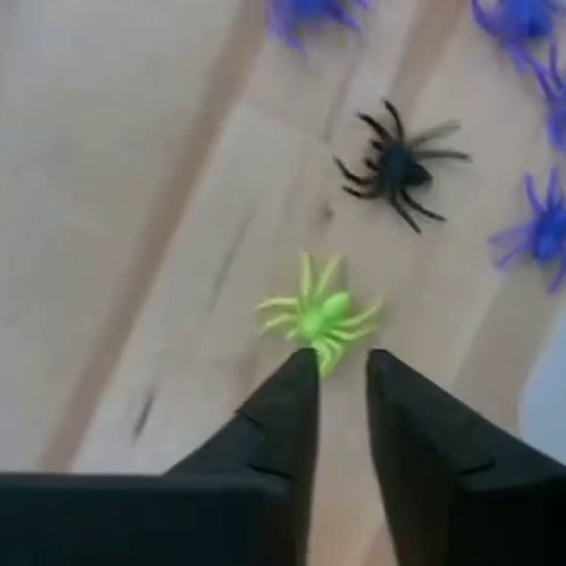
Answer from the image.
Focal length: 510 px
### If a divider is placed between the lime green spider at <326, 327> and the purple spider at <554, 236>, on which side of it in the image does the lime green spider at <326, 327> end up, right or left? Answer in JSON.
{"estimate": "left"}

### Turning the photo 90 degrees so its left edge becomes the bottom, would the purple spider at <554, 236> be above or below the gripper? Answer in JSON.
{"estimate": "above"}

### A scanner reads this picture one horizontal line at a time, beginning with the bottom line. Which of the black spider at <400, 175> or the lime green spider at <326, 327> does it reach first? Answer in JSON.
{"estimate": "the lime green spider"}

